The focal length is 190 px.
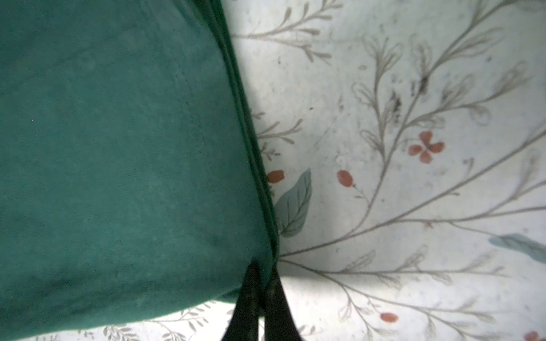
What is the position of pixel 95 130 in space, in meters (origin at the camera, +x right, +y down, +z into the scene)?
(-0.074, -0.015, 0.085)

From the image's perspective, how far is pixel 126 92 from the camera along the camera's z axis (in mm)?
80

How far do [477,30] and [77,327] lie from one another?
0.789 feet

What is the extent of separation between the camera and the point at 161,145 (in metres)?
0.08

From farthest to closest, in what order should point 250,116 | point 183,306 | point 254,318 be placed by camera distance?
1. point 183,306
2. point 250,116
3. point 254,318

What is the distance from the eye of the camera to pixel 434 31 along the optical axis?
2.74 inches

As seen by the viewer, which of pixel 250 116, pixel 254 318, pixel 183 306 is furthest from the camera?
pixel 183 306

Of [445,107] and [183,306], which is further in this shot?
[183,306]

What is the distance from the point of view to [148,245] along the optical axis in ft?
0.32

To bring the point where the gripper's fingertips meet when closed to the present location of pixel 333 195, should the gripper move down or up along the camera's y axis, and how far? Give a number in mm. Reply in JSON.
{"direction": "up", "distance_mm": 38}

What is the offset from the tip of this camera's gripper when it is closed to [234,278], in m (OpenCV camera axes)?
(-0.014, 0.004, 0.004)

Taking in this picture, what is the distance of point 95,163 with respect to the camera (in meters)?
0.09

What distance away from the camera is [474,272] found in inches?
3.35

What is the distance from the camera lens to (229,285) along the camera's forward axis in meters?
0.10

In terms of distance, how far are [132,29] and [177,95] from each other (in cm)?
2.8

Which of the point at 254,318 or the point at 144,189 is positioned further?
the point at 144,189

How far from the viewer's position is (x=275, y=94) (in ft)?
0.27

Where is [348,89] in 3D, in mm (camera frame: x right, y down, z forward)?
(34, -29, 77)

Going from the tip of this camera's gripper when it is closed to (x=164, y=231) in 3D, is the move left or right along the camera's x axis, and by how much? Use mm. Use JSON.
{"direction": "left", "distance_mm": 47}

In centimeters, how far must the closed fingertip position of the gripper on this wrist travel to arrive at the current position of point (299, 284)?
2.1

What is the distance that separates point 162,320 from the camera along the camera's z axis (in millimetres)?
117

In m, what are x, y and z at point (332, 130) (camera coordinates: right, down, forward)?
(0.029, -0.014, 0.081)

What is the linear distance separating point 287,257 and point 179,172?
0.07m

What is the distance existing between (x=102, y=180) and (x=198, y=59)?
6.9 cm

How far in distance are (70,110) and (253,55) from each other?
8.4cm
